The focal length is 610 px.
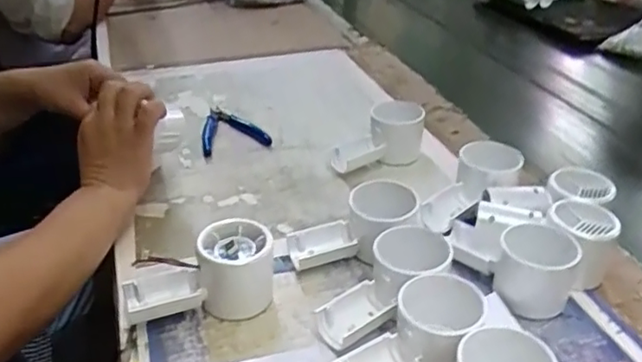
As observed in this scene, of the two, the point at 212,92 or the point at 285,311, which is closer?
the point at 285,311

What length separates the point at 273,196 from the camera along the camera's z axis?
0.628 meters

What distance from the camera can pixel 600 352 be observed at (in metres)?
0.448

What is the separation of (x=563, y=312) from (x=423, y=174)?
24.5cm

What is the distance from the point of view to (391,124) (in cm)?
66.0

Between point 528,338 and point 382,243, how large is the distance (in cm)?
12.7

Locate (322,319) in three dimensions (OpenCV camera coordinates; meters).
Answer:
(0.001, 0.103, 0.452)

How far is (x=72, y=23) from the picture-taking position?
1.025 meters

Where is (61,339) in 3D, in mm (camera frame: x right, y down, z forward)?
(-342, 208, 802)

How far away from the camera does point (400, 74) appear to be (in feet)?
2.776

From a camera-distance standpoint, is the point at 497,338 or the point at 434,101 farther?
the point at 434,101

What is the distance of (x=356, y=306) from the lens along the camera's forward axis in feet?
1.505

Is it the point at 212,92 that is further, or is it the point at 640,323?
the point at 212,92

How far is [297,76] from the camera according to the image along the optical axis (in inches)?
32.84

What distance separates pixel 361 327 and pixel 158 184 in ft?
0.958

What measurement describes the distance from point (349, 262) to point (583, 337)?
192 millimetres

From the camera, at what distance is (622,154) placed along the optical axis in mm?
1794

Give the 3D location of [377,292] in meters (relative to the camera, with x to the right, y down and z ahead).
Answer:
(0.044, 0.085, 0.467)

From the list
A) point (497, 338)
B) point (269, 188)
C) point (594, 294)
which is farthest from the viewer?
point (269, 188)

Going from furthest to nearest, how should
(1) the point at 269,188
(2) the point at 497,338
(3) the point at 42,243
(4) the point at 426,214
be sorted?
(1) the point at 269,188, (4) the point at 426,214, (3) the point at 42,243, (2) the point at 497,338

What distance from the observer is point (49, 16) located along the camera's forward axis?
3.324ft

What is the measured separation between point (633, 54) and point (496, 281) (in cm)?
71.4

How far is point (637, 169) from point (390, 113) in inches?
54.10
